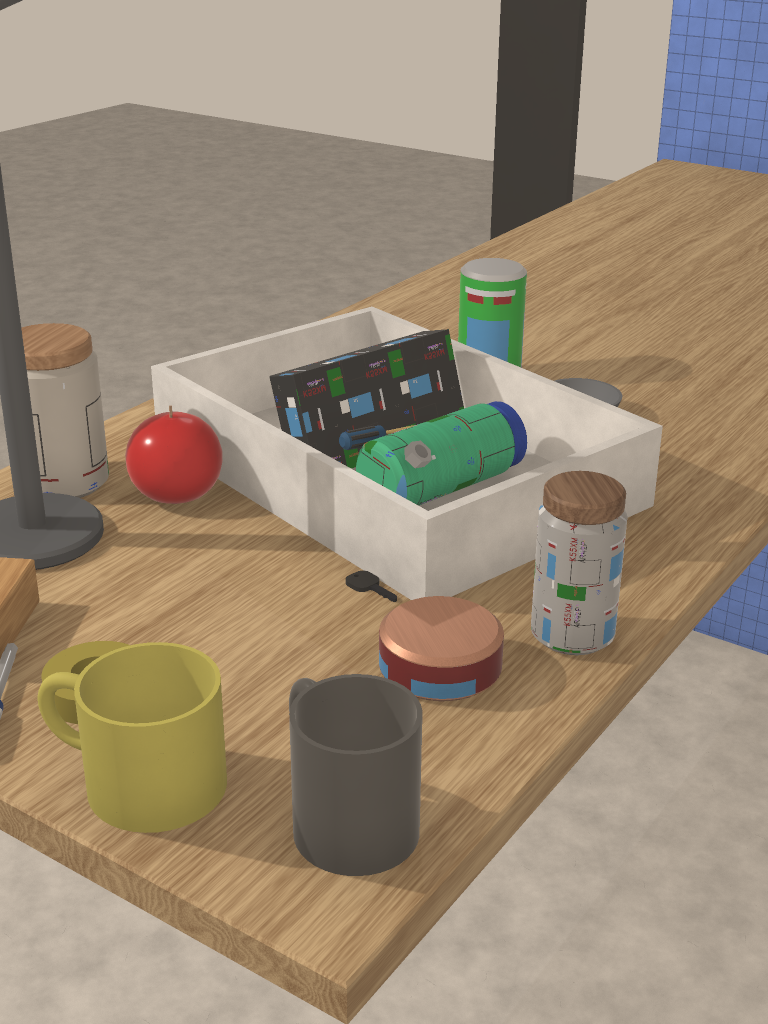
foreground pick, the box near <369, 391> vs the mug near <152, 756>:
the mug
the key near <367, 584> distance from lens:
101.6 centimeters
sensor-to-spot at pixel <339, 348> distance:
134.2 centimeters
farther item, the spot at pixel <519, 410> vs the spot at pixel <636, 305>:
the spot at pixel <636, 305>
the mug near <152, 756> distance from the key near <367, 584>:
30.2 centimeters
further back: the spot at pixel <377, 621> or the spot at pixel <315, 399>:
the spot at pixel <315, 399>
distance between the spot at pixel <519, 410> and the spot at pixel <339, 348>:
21.9 centimeters
measured depth of the spot at pixel <704, 795>:
216.3 centimeters
